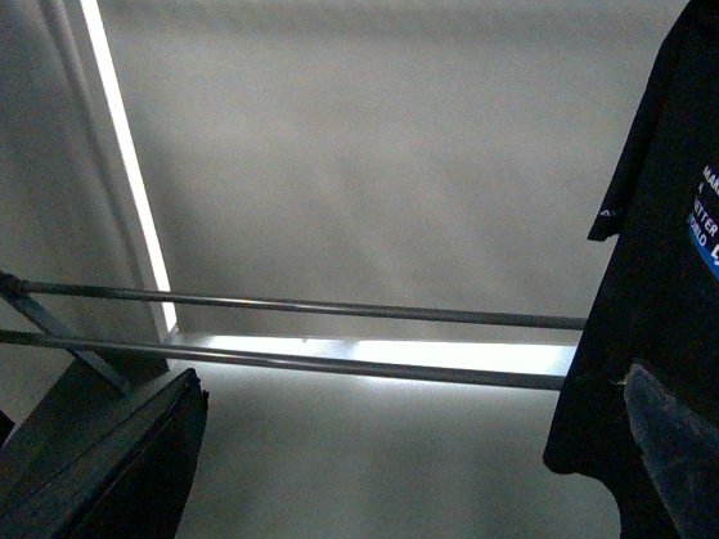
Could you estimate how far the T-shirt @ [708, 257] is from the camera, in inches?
22.4 in
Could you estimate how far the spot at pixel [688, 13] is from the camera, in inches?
21.5 in
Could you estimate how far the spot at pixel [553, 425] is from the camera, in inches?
33.3 in
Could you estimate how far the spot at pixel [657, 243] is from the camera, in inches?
25.4 in
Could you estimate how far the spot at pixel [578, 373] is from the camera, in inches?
31.1 in
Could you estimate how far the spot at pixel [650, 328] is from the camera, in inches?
26.7 in
